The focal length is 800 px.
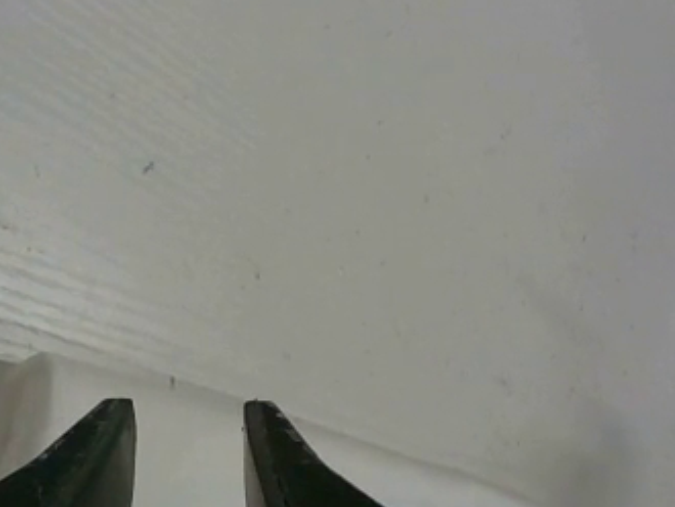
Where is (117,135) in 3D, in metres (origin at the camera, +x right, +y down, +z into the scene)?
(-0.063, -0.034, 0.225)

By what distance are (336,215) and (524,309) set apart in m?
0.151

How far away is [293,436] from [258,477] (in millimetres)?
18

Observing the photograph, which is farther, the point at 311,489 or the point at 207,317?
the point at 207,317

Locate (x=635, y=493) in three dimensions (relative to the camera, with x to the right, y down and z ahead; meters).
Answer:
(0.183, 0.150, 0.514)

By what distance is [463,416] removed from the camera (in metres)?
0.362

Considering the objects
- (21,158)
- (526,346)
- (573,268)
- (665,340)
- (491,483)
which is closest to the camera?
(21,158)

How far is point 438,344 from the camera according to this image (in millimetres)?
349

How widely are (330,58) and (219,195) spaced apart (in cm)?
8.1

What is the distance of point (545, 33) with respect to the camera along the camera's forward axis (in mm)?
453

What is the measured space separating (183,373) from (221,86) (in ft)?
0.305

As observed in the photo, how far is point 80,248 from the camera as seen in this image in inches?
8.32

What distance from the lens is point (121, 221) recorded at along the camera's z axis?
22.3 cm

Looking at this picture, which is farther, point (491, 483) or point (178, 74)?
point (491, 483)

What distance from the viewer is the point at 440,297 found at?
0.353 m

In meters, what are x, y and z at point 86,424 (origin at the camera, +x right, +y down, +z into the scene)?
(-0.040, 0.027, 0.123)

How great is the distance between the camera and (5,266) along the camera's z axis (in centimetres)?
19.3

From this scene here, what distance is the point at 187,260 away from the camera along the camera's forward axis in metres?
0.241

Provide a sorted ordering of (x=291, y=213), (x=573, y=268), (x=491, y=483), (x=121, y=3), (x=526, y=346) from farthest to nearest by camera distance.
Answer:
1. (x=573, y=268)
2. (x=526, y=346)
3. (x=491, y=483)
4. (x=291, y=213)
5. (x=121, y=3)

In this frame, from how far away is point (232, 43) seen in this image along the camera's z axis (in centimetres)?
26.5

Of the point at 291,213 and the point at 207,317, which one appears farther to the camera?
the point at 291,213

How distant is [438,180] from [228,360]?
0.147m
